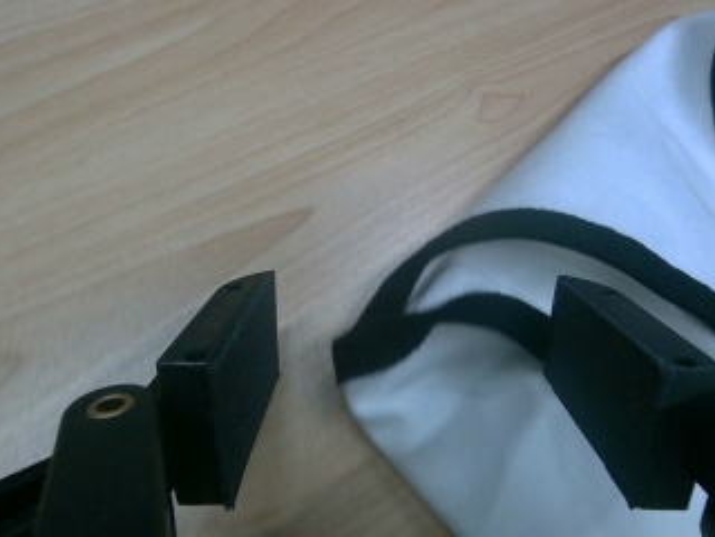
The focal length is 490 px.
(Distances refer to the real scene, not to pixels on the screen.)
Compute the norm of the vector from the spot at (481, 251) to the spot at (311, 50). Roughly 0.101 metres.
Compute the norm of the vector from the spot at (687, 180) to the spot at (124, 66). Roughly 0.164 metres.
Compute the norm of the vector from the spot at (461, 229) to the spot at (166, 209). Roughly 0.075 metres.
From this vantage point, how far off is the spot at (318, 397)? Roughly 0.105 metres.
